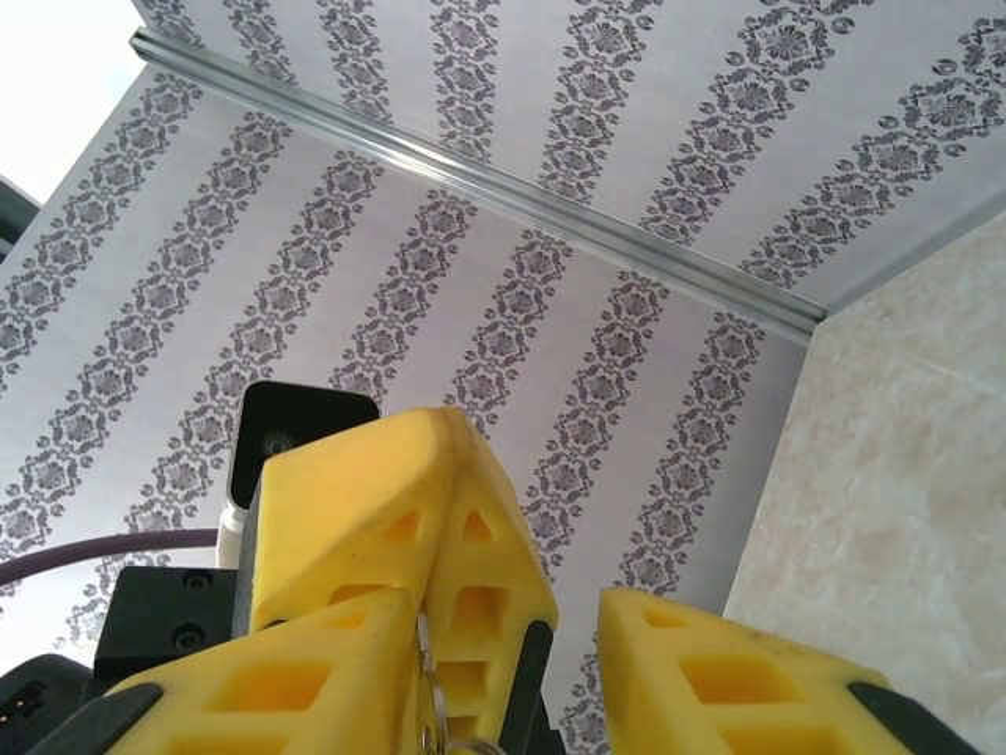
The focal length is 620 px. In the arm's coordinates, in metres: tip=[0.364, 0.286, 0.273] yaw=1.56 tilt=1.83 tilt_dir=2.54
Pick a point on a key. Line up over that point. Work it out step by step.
Key: pixel (426, 696)
Where the gripper would land: (507, 617)
Gap right in the image ≈ -0.018 m
Gap up in the image ≈ 0.011 m (measured parallel to the ground, though from here the point appears below the landing spot)
Image right, in the arm's axes = (cos(yaw), sin(yaw)) = (cos(1.56), sin(1.56)) = (0.011, 1.000)
Image up, in the arm's axes = (-sin(yaw), cos(yaw)) = (-1.000, 0.011)
Move = gap right × image right + gap up × image up = -0.018 × (0.011, 1.000) + 0.011 × (-1.000, 0.011) = (-0.011, -0.018) m
Target = tip + move = (0.364, 0.286) + (-0.011, -0.018) = (0.353, 0.268) m
Distance to move = √((-0.011)² + (-0.018)²) = 0.021 m
Lined up before moving (within 0.02 m)? 0.021 ≥ 0.02, so no
